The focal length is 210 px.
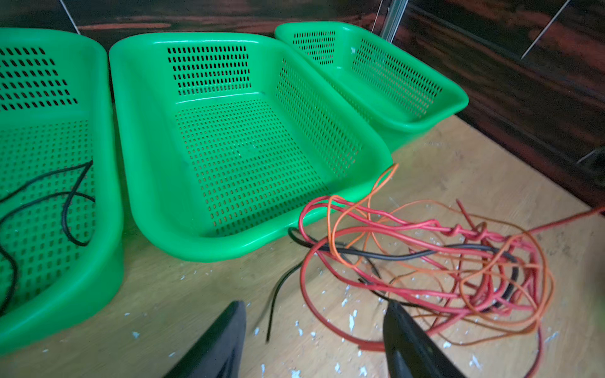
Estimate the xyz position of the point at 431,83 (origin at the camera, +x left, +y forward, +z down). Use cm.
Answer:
(-25.9, 46.4, -22.2)

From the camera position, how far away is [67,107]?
31.4 cm

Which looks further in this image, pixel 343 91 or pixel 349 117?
pixel 343 91

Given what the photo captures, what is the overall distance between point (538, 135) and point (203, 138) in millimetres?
732

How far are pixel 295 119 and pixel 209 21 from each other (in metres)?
0.231

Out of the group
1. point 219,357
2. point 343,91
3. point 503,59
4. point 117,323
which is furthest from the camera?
point 503,59

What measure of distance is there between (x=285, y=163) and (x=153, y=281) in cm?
21.7

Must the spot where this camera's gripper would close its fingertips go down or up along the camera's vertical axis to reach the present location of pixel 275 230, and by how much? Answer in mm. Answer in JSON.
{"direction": "up", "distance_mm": 22}

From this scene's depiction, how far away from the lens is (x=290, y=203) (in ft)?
0.988

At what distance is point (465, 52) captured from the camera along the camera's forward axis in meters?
0.554

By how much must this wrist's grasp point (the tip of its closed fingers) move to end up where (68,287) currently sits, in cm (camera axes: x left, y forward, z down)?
(14.5, 3.3, 0.2)

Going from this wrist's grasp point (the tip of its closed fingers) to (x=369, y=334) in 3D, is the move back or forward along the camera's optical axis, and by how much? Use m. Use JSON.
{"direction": "back", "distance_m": 0.020}

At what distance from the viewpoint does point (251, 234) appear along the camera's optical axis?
0.545 ft

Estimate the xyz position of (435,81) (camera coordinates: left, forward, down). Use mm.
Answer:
(-265, 458, -223)

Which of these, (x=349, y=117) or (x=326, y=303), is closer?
(x=326, y=303)

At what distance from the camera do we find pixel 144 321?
20.1 centimetres

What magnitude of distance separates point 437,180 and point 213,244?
400mm

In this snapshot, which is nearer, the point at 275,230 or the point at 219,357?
the point at 219,357

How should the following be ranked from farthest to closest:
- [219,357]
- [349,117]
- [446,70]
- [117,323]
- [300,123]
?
[446,70], [300,123], [349,117], [117,323], [219,357]

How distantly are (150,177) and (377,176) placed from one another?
8.64 inches

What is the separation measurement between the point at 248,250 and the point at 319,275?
0.122 metres

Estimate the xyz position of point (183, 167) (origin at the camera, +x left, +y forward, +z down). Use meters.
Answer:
(0.184, 0.302, -0.033)

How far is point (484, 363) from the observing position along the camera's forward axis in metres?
0.235

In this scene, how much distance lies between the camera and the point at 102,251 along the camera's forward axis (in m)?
0.141

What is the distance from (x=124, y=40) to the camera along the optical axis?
29.7 centimetres

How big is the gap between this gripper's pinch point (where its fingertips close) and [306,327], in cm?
15.3

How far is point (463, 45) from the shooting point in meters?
0.553
